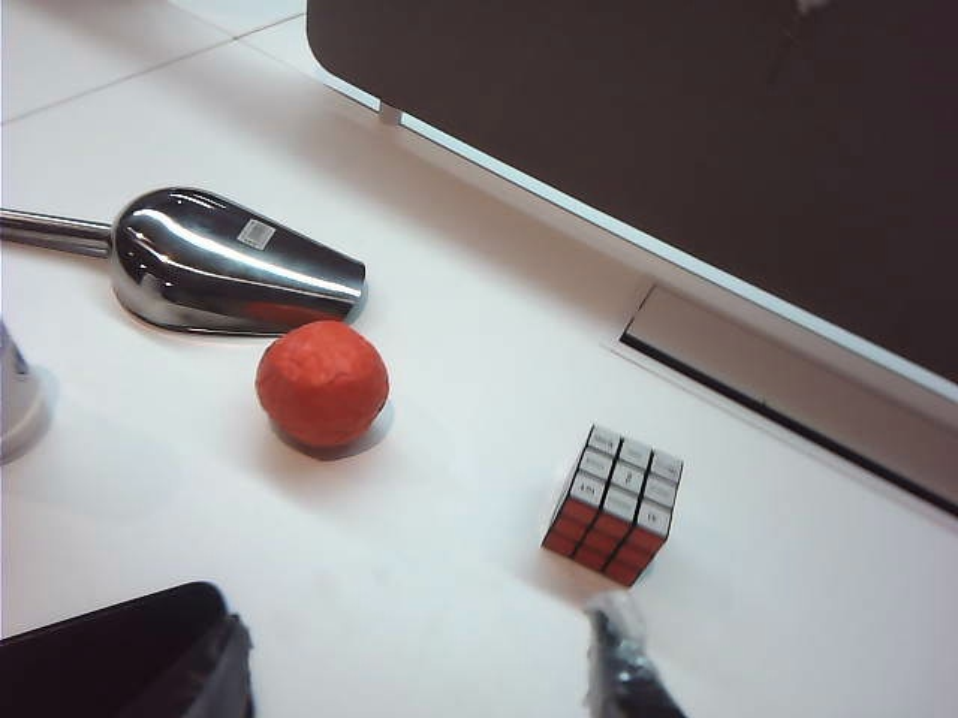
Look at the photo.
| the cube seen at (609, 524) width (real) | 59 millimeters |
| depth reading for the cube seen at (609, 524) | 369 millimeters |
